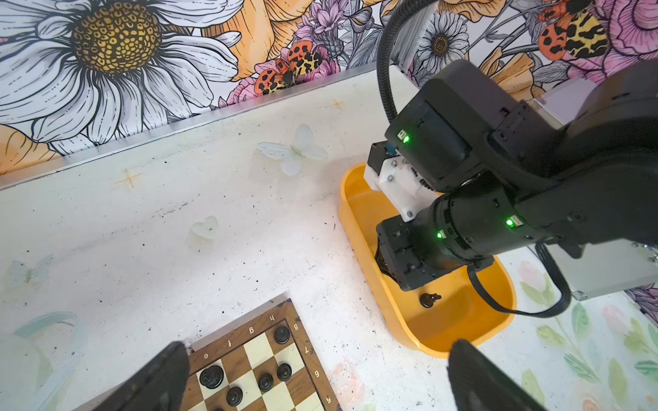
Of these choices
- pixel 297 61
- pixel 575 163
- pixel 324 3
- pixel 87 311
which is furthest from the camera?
pixel 297 61

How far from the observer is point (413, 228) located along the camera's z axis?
26.0 centimetres

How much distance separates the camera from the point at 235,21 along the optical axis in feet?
1.32

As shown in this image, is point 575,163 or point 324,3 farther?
point 324,3

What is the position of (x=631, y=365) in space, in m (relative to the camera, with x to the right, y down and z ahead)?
(0.422, 0.209, 0.391)

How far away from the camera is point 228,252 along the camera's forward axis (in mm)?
358

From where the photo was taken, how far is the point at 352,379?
316mm

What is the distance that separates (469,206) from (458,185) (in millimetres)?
16

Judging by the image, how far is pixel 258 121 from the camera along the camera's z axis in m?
0.48

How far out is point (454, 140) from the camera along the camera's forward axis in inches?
7.03

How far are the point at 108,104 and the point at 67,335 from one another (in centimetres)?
29.1

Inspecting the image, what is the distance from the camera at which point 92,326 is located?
0.29 meters

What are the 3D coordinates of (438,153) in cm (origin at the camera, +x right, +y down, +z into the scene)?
(7.4, -3.3, 18.5)

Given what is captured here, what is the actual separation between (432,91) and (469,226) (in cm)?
9.4

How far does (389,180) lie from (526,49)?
1.387ft

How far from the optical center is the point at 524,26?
1.565 ft

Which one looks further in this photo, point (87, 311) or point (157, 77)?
point (157, 77)

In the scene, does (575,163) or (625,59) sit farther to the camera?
(625,59)

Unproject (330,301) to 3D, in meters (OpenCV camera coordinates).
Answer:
(0.001, 0.118, 0.352)

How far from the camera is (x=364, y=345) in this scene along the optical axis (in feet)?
1.10

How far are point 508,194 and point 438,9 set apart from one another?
57.7cm

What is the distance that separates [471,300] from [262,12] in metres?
0.51

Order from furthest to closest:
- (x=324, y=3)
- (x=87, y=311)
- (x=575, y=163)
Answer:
(x=324, y=3) → (x=87, y=311) → (x=575, y=163)
